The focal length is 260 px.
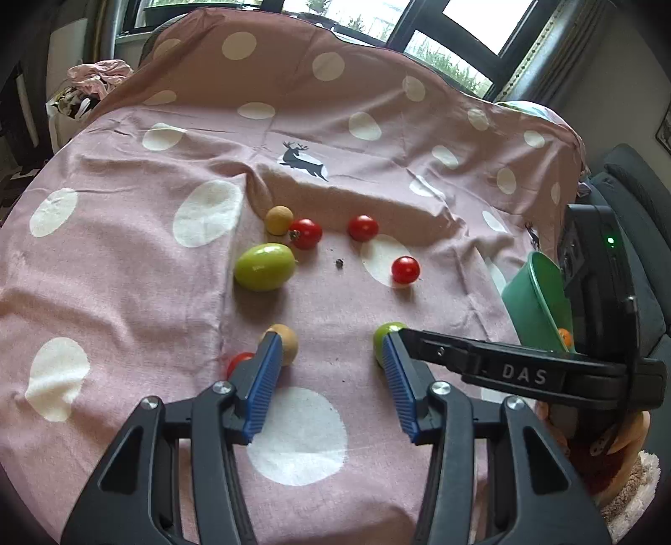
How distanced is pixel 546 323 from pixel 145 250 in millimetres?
359

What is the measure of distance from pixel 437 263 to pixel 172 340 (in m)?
0.272

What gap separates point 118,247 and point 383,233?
26.8 cm

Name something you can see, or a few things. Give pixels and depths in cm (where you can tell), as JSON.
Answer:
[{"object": "green bowl", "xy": [533, 294], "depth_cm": 20.8}, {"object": "tan fruit", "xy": [287, 342]}, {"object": "red tomato", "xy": [238, 362]}]

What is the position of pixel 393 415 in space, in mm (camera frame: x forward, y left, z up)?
(165, -42, -103)

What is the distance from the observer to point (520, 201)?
51.5 cm

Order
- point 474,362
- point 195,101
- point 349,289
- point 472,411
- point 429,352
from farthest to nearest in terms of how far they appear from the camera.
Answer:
point 195,101
point 349,289
point 429,352
point 474,362
point 472,411

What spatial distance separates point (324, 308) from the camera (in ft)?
0.668

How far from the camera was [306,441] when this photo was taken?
13.6 cm

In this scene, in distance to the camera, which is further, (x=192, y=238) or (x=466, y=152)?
(x=466, y=152)

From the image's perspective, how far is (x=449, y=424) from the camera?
0.198ft

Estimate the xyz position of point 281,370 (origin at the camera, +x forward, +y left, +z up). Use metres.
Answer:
(0.161, 0.037, -0.064)

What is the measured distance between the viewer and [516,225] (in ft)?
1.670

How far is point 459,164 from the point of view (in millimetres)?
494

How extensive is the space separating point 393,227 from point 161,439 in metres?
0.283

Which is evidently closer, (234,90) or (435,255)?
(435,255)

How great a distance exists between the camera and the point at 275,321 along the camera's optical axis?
181mm

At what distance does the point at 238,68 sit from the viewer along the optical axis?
0.348 m
